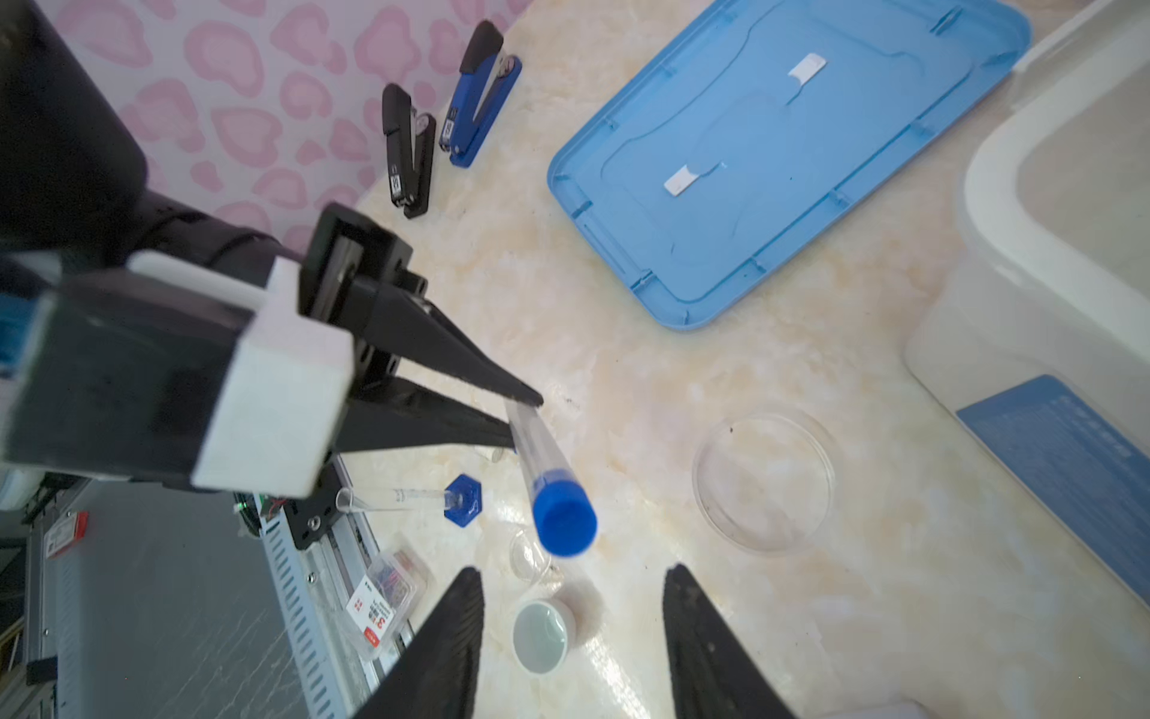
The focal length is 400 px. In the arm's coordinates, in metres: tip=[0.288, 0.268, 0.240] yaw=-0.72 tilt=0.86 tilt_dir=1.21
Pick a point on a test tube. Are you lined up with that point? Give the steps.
Test tube: pixel (565, 520)
Going straight down, the gripper lands at: (686, 531)
Error right in the image: about 0.000 m
Error up in the image: about 0.015 m
Image right, in the arm's axes = (cos(yaw), sin(yaw)) = (cos(-0.72), sin(-0.72)) = (0.752, -0.659)
Image up, in the arm's axes = (-sin(yaw), cos(yaw)) = (0.659, 0.752)
Move = error right * image right + error up * image up = 0.000 * (0.752, -0.659) + 0.015 * (0.659, 0.752) = (0.010, 0.011) m
Goal = tip + move = (0.288, 0.268) + (0.010, 0.011) = (0.298, 0.279) m
Distance to move = sqrt(0.010^2 + 0.011^2) = 0.015 m
Lined up (within 0.02 m)? 0.015 < 0.02, so yes
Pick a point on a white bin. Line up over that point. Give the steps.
White bin: pixel (1028, 348)
Going straight down, the gripper lands at: (686, 531)
Error right in the image: about 0.156 m
Error up in the image: about 0.073 m
Image right, in the arm's axes = (cos(yaw), sin(yaw)) = (cos(-0.72), sin(-0.72)) = (0.752, -0.659)
Image up, in the arm's axes = (-sin(yaw), cos(yaw)) = (0.659, 0.752)
Move = error right * image right + error up * image up = 0.156 * (0.752, -0.659) + 0.073 * (0.659, 0.752) = (0.165, -0.048) m
Goal = tip + move = (0.288, 0.268) + (0.165, -0.048) = (0.453, 0.220) m
Distance to move = sqrt(0.165^2 + (-0.048)^2) = 0.172 m
Lined up to begin with (within 0.02 m)? 0.172 >= 0.02, so no
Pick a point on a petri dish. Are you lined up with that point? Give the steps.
Petri dish: pixel (764, 458)
Going straight down, the gripper lands at: (686, 531)
Error right in the image: about 0.060 m
Error up in the image: about 0.047 m
Image right, in the arm's axes = (cos(yaw), sin(yaw)) = (cos(-0.72), sin(-0.72)) = (0.752, -0.659)
Image up, in the arm's axes = (-sin(yaw), cos(yaw)) = (0.659, 0.752)
Move = error right * image right + error up * image up = 0.060 * (0.752, -0.659) + 0.047 * (0.659, 0.752) = (0.076, -0.004) m
Goal = tip + move = (0.288, 0.268) + (0.076, -0.004) = (0.364, 0.264) m
Distance to move = sqrt(0.076^2 + (-0.004)^2) = 0.076 m
Lined up (within 0.02 m)? 0.076 >= 0.02, so no
